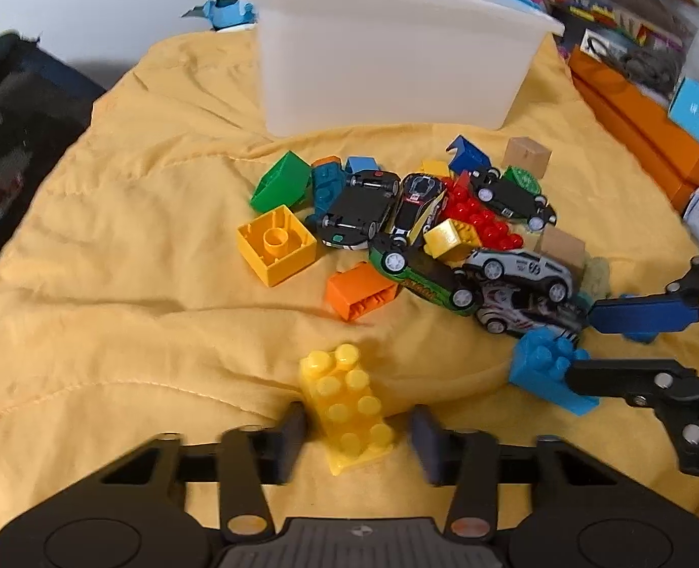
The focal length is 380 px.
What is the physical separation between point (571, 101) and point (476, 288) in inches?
15.77

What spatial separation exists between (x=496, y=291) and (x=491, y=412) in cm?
6.2

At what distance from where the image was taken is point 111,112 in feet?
0.952

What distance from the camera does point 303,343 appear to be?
16.3 cm

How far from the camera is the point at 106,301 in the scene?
0.173 m

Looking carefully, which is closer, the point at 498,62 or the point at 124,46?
the point at 498,62

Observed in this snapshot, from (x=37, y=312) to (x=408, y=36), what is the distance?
0.294 m

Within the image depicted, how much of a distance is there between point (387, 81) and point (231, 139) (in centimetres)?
12.5

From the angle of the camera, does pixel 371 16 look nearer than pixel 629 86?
Yes

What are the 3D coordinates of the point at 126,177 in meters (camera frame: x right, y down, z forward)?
(-0.162, -0.083, 0.236)

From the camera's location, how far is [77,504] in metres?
0.050

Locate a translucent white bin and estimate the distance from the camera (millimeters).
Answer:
(394, 60), 246 millimeters

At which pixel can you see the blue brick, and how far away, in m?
(543, 369), 0.148 m

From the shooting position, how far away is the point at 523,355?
0.507 ft

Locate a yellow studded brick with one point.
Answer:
(351, 409)

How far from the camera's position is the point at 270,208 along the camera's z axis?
21.2 centimetres

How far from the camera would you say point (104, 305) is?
16.2 centimetres

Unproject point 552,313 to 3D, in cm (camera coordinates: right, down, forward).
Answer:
(10.3, 1.3, 17.1)

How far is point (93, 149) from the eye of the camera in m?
0.258

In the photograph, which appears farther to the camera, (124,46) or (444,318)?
(124,46)
